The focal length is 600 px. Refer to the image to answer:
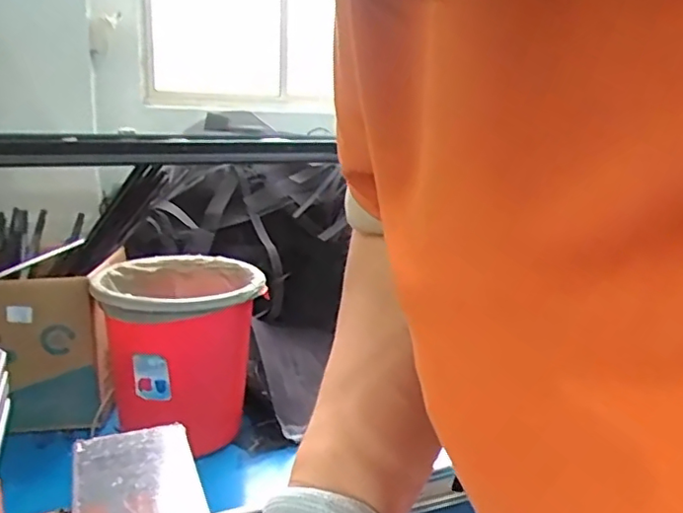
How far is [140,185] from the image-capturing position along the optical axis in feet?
7.46

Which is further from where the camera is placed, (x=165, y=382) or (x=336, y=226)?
(x=336, y=226)

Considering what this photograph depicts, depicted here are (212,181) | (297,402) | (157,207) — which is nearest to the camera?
(297,402)

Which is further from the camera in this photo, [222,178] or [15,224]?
[222,178]

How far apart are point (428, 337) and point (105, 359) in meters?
1.88

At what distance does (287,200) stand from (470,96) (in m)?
2.47

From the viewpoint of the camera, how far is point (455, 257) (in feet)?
0.62

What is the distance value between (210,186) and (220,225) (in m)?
0.21

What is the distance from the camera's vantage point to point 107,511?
0.48 meters

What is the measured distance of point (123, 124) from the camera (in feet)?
8.73

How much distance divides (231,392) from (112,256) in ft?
2.28

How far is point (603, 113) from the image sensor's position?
148mm

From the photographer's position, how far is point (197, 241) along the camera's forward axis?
238.3 cm

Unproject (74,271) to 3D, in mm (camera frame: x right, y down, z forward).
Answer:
(-945, 54, 2115)

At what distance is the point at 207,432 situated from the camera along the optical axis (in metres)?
1.82

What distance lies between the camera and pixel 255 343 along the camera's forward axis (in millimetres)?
2048

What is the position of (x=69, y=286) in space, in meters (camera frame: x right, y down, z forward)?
(-0.855, 0.095, 1.881)

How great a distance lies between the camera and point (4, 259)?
2204 millimetres

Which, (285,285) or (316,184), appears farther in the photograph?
(316,184)

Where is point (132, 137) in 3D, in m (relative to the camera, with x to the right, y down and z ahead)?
(-0.672, -0.383, 1.923)

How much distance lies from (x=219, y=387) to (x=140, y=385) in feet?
0.75

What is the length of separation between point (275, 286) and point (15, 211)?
969 millimetres

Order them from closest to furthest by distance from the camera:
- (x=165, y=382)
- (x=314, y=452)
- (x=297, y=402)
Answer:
(x=314, y=452)
(x=165, y=382)
(x=297, y=402)
